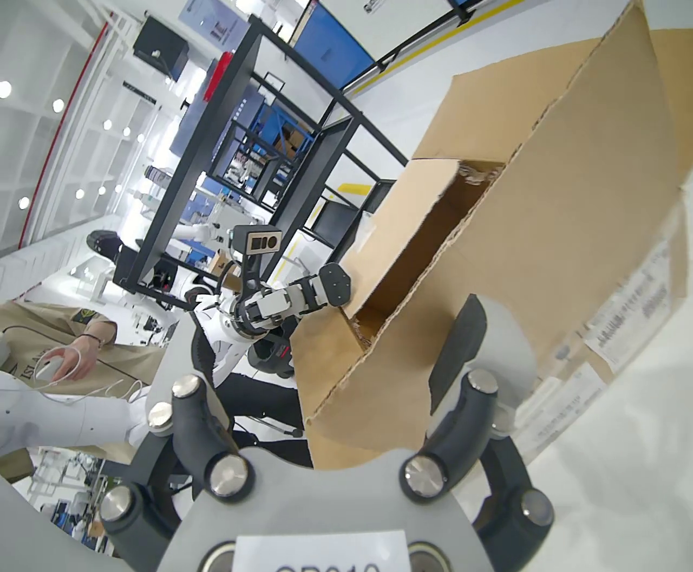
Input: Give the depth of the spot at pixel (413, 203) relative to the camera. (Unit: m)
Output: 0.334
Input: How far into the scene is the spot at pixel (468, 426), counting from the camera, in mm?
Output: 66
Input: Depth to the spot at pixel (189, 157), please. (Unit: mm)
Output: 654
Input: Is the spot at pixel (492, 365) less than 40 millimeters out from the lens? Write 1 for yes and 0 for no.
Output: 0
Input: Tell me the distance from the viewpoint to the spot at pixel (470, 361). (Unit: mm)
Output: 77
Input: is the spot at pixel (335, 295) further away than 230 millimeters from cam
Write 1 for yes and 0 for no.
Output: 1
